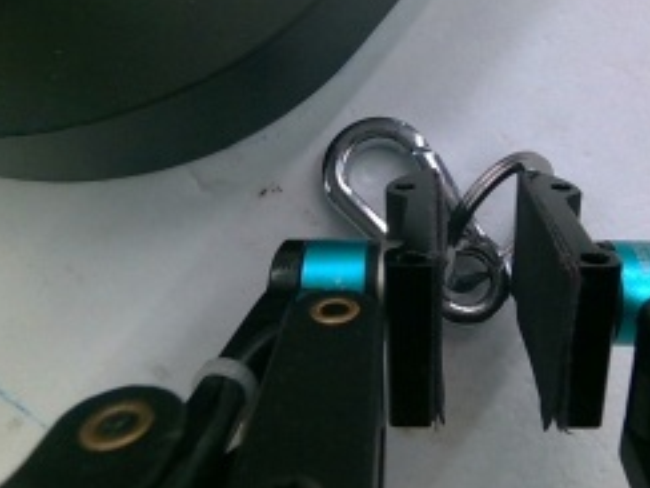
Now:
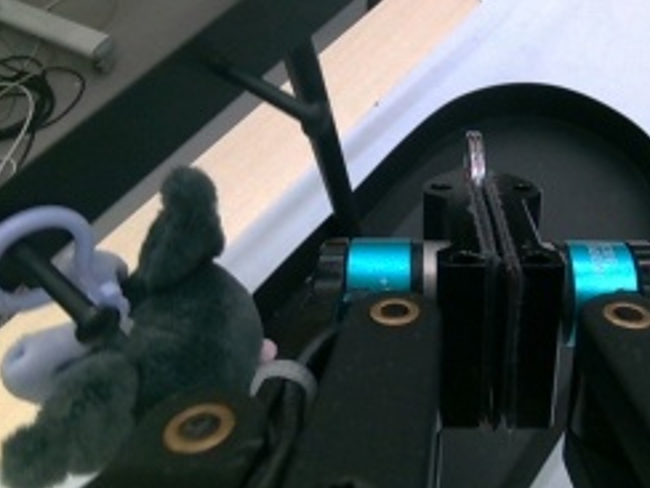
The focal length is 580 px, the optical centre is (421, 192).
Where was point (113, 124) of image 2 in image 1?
moved
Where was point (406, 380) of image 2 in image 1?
on the gripper
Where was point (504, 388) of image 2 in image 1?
on the gripper
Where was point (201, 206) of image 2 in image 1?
out of view
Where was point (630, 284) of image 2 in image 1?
on the gripper
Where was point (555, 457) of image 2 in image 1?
out of view
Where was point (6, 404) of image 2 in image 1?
out of view
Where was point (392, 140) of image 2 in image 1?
out of view
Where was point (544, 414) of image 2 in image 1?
on the gripper
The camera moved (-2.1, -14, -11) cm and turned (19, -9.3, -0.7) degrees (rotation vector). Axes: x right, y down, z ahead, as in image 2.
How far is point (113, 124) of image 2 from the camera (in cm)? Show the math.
Match in image 1: it moved, so can't triangulate
Depth ≈ 14.2 cm
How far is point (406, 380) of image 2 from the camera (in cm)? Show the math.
Match in image 1: it moves with the camera, so can't triangulate
Depth ≈ 6.0 cm
